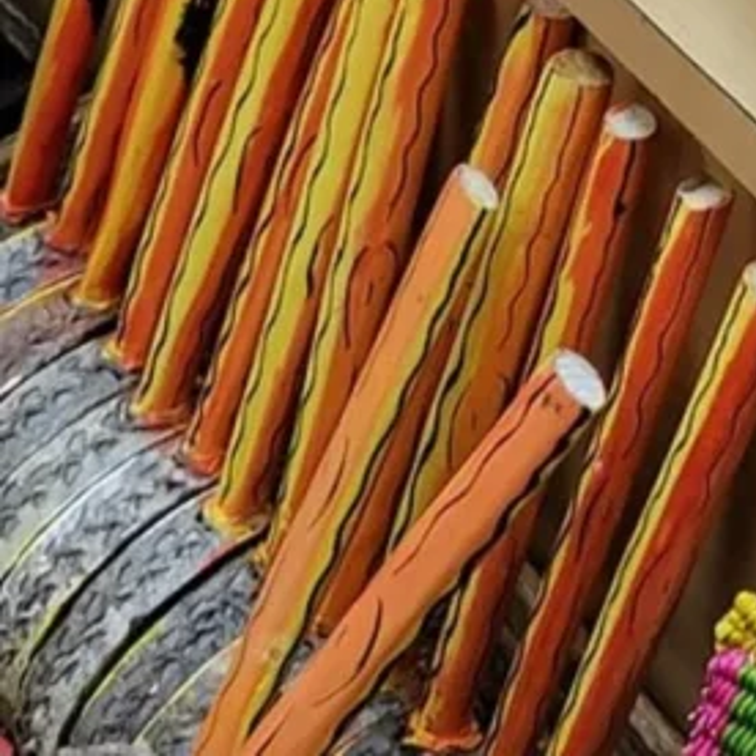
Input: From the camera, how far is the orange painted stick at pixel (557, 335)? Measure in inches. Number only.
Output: 47.0
